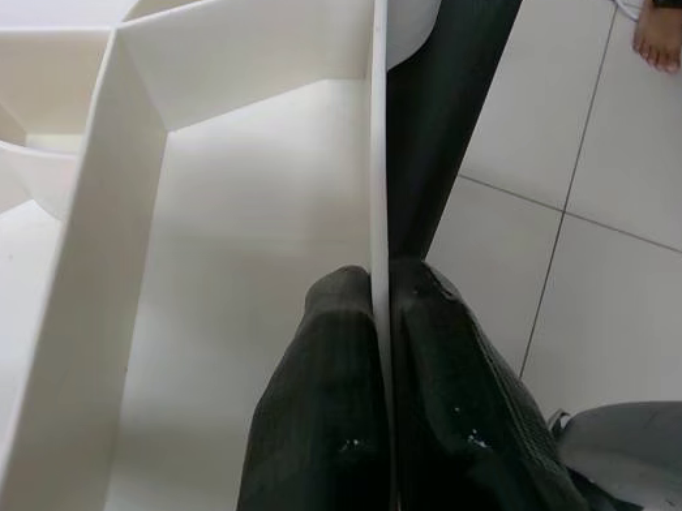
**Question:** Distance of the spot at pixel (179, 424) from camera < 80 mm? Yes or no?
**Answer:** no

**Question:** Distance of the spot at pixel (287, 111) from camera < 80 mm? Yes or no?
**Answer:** no

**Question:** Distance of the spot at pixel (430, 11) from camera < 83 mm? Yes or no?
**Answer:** no

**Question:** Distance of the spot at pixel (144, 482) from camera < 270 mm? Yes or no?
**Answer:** yes

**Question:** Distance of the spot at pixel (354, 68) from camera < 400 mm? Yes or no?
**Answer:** yes

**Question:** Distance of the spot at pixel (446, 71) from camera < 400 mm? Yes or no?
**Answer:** yes

